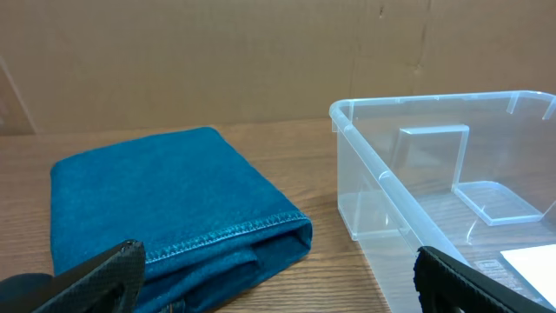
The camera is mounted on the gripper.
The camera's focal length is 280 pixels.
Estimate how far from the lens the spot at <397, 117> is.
Approximately 341 mm.

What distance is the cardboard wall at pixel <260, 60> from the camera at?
Approximately 566 mm.

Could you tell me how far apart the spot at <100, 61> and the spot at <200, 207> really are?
Approximately 424 mm.

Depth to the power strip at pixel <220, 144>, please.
I don't see any power strip in this image.

